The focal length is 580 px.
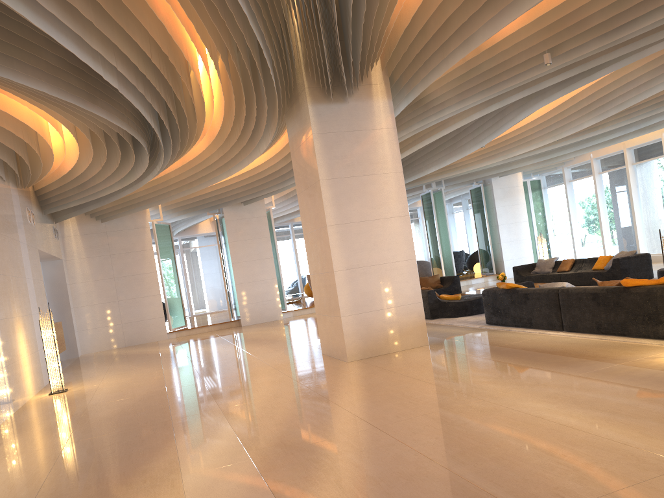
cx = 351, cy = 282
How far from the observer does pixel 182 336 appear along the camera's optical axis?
1652 cm

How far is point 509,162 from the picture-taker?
58.4 ft

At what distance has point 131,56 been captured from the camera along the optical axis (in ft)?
19.0

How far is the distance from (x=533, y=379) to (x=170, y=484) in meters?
3.26

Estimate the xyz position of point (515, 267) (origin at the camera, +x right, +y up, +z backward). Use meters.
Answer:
(4.39, 0.39, -15.41)

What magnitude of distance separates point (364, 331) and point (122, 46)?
14.7ft

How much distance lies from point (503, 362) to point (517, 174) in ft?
50.0

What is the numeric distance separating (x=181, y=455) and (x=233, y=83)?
6.67m

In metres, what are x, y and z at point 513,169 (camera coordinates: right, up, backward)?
(5.31, 3.71, -18.92)

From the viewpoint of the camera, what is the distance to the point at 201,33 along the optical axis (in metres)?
6.17

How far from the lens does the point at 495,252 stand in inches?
799

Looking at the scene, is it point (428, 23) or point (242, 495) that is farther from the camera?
point (428, 23)

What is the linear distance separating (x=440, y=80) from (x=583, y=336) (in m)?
4.50

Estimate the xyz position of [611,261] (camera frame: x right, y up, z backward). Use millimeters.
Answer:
(5767, 457, -12792)

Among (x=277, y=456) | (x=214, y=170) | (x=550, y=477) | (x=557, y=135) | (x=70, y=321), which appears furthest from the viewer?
(x=70, y=321)

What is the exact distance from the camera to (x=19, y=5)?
4231 mm

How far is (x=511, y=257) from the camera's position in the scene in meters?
20.0

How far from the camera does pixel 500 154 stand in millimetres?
15573

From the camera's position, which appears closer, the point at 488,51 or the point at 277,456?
the point at 277,456

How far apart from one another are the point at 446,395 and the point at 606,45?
16.6 ft

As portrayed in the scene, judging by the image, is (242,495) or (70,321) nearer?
(242,495)

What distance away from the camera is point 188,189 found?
13.4m

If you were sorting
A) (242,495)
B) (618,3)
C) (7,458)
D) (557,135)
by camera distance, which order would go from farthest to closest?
(557,135), (618,3), (7,458), (242,495)
